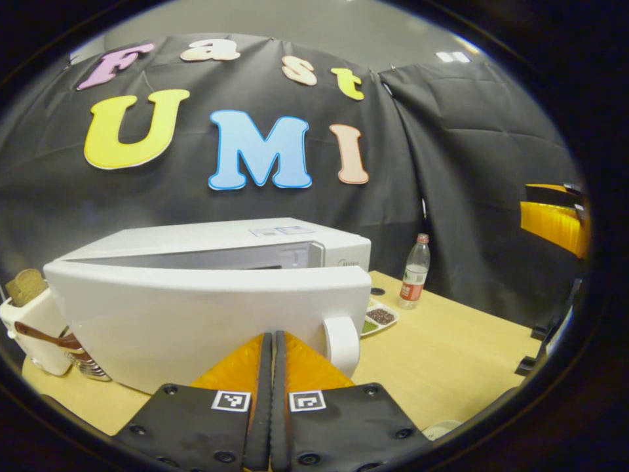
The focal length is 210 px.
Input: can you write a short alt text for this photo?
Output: A fisheye view of a gripper in front of a white microwave on a light wood table, with colorful letters on a black curtain behind it.
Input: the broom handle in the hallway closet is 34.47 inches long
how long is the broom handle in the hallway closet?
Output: The broom handle is 34.47 inches long.
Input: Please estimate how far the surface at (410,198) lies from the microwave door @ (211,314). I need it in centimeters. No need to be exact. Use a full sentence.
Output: The actual distance between the surface at (410,198) and the microwave door @ (211,314) is close to 108 cm.
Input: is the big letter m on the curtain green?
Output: no, it's blue
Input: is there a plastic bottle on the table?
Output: yes, there is
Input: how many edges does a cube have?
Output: 12 edges
